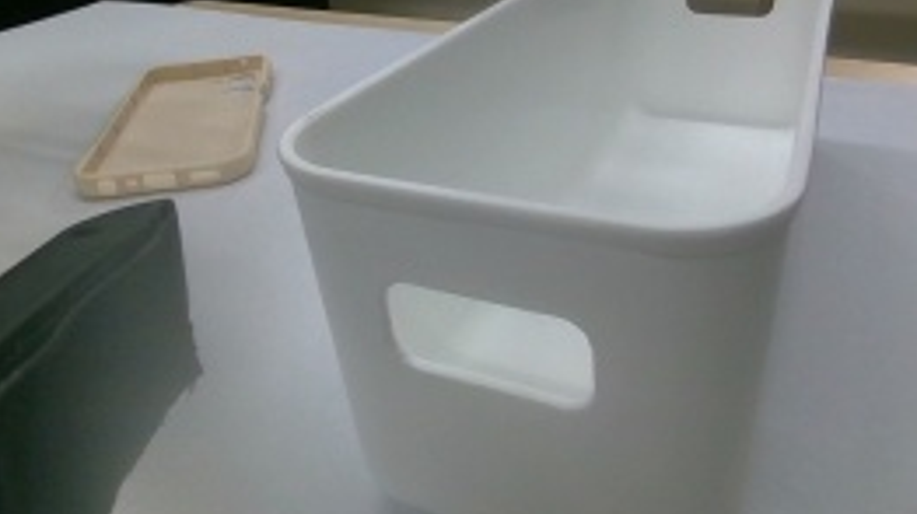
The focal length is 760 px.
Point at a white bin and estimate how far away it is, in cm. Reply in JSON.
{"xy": [551, 180], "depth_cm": 29.9}
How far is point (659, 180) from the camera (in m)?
0.331
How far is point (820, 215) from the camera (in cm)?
30.2
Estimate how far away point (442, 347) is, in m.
0.239
